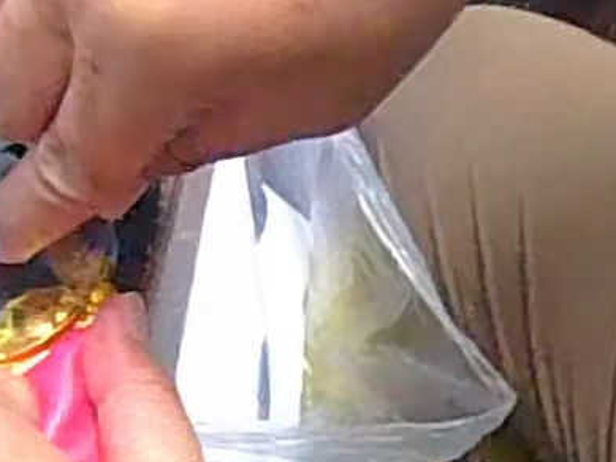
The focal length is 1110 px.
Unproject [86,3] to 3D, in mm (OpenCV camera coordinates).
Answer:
(-36, -37, 179)

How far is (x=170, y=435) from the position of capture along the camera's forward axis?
0.727 feet

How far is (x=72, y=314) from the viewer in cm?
24.6

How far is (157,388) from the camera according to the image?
0.746 ft

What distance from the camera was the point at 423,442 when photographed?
44.6cm

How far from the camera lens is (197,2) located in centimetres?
17.2

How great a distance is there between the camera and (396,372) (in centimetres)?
50.9

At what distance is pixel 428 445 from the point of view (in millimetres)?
446

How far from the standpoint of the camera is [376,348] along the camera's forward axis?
0.52 metres

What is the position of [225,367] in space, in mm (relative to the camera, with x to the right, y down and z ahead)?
(-40, 67, 540)

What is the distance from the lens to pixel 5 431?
190 mm

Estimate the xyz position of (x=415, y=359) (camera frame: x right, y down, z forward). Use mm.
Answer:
(48, 58, 508)

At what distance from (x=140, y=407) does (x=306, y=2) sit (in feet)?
0.30
